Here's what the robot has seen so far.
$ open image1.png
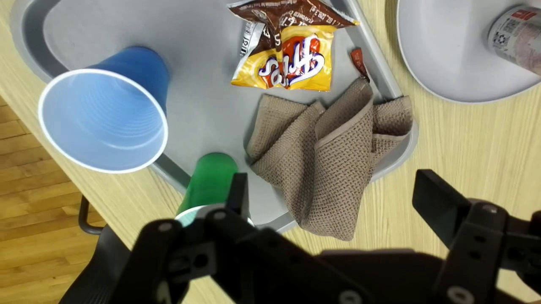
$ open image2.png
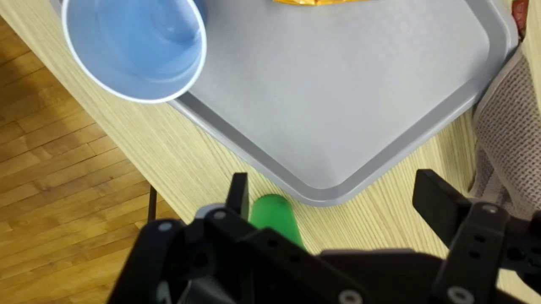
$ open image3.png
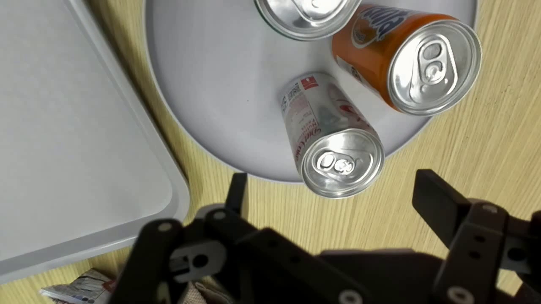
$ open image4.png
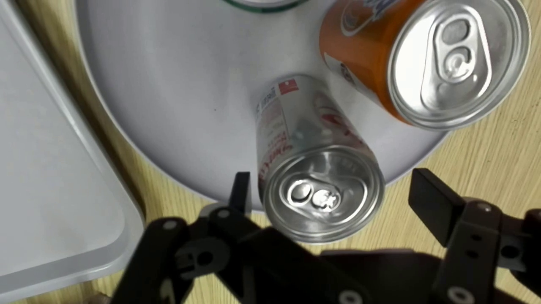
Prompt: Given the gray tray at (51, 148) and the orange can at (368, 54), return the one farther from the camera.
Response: The gray tray.

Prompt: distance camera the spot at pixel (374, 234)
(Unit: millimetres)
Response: 290 millimetres.

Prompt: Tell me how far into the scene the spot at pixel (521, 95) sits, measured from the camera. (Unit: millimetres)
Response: 238 millimetres.

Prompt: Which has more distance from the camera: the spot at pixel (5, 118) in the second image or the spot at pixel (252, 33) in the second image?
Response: The spot at pixel (5, 118) in the second image.

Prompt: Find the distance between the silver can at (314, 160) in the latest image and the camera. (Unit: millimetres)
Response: 128 millimetres.

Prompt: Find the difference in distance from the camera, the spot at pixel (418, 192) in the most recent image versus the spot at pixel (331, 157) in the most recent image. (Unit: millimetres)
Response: 25 millimetres.

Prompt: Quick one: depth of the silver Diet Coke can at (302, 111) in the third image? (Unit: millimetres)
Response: 217 millimetres.

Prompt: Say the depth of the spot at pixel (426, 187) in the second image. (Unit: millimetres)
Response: 149 millimetres.

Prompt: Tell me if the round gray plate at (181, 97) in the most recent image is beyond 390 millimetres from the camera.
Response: No.

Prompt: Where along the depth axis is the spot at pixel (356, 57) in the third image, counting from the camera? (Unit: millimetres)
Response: 206 millimetres.

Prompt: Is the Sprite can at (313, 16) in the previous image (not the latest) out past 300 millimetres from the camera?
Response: No.

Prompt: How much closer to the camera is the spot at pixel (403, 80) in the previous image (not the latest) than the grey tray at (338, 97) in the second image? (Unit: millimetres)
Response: 184 millimetres.

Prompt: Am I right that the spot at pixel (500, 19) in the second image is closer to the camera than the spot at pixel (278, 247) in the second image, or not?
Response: No.

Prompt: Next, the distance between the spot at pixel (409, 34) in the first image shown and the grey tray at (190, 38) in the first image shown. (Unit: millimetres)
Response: 240 millimetres.

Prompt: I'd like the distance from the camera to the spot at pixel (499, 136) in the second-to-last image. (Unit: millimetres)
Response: 325 millimetres.

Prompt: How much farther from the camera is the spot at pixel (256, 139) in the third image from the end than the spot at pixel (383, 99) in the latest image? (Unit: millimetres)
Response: 256 millimetres.

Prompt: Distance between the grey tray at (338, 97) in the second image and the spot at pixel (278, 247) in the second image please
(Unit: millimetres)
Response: 291 millimetres.

